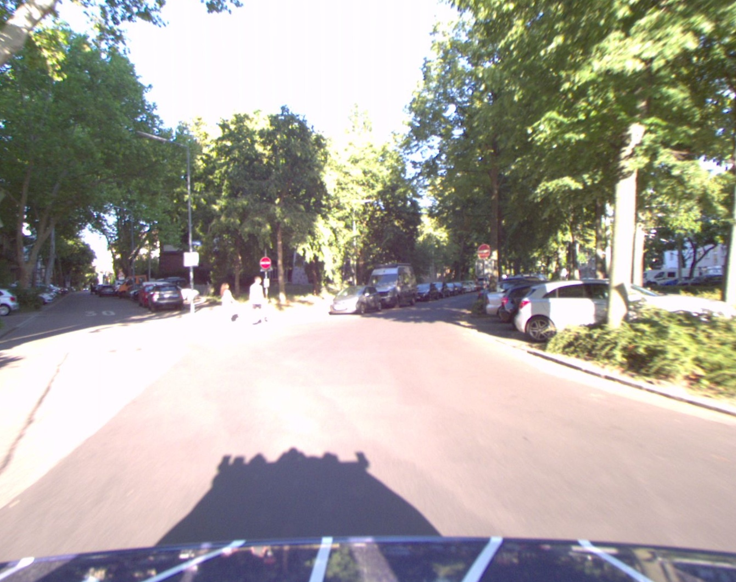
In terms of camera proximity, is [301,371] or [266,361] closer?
[301,371]

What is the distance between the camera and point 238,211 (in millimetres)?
25542

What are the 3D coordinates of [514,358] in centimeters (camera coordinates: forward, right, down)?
(1007, 281, 131)

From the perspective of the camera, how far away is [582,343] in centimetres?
963

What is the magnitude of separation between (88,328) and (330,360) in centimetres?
1241

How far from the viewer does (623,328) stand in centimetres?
882

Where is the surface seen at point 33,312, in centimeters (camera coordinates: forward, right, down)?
(2688, -1906, 124)

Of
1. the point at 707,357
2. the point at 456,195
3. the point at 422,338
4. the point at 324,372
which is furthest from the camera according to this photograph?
the point at 456,195

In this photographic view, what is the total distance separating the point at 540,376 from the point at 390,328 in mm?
8261

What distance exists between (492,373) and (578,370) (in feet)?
4.59

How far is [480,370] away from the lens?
347 inches

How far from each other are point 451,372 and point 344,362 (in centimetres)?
238

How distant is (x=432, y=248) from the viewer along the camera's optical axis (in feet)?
187

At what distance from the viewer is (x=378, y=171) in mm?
34040

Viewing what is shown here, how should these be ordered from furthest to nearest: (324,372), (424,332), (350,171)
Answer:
1. (350,171)
2. (424,332)
3. (324,372)

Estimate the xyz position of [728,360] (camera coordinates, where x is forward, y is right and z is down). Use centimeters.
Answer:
(703, 470, 91)

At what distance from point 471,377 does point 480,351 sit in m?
3.03

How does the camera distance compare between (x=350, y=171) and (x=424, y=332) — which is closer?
(x=424, y=332)

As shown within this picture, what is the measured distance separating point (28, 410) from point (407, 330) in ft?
36.0

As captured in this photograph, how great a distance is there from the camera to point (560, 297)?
12.1 metres

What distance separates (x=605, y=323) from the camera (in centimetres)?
970

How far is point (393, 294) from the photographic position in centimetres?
2939

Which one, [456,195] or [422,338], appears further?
[456,195]
